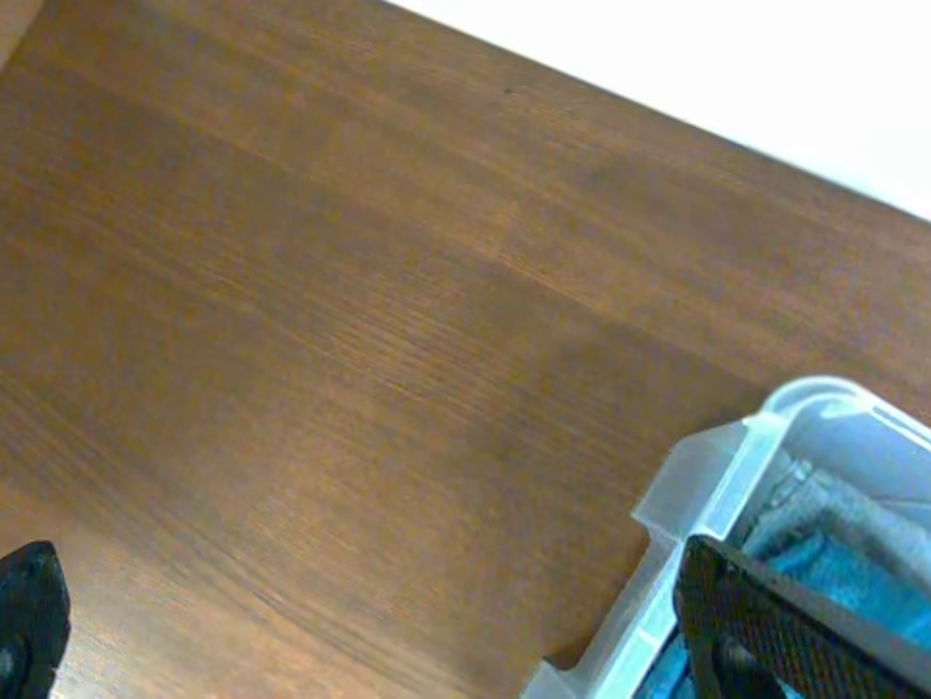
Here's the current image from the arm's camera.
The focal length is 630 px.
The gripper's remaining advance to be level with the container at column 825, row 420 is 17.8 cm.
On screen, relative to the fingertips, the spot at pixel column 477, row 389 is higher.
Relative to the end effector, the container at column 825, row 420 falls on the right.
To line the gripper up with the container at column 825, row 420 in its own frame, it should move 21.0 cm right and 8.5 cm down.
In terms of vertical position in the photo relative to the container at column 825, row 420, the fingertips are further down.
